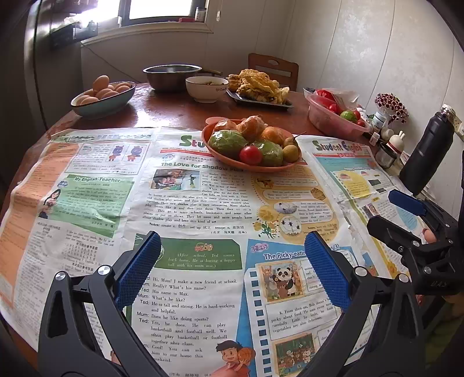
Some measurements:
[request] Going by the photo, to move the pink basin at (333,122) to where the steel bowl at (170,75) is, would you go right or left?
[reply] left
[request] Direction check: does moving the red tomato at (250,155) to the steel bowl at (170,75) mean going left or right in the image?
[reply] left
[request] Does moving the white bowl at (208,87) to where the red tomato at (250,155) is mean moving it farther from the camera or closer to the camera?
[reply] closer
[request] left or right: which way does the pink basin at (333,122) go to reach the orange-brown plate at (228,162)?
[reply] left
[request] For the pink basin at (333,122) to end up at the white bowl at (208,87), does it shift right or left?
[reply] left
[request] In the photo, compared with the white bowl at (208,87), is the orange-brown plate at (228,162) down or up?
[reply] down
